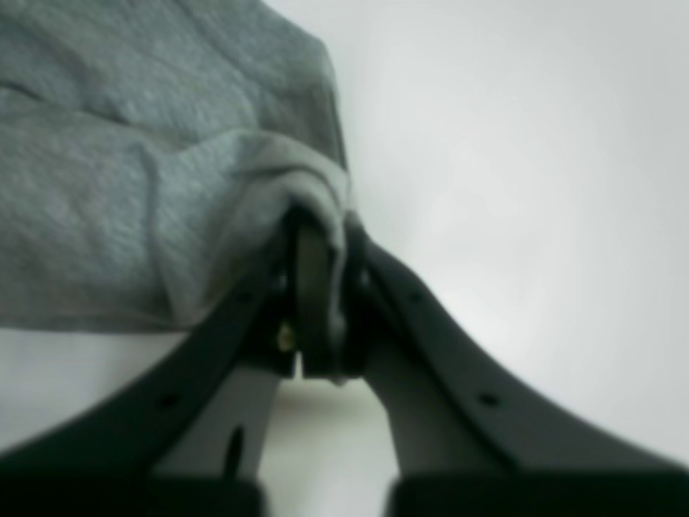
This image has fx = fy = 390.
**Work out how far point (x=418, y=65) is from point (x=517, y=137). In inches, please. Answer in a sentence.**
Point (x=418, y=65) and point (x=517, y=137) sit about 2.2 in from each other.

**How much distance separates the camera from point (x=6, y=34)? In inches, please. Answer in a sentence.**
Point (x=6, y=34) lies at roughly 4.6 in from the camera.

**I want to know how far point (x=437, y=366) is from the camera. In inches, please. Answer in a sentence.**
Point (x=437, y=366) has a depth from the camera of 2.5 in.

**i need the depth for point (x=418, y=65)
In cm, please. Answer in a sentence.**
Point (x=418, y=65) is at a depth of 17.4 cm.

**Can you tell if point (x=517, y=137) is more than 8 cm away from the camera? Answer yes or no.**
yes

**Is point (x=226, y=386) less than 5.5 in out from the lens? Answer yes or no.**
yes

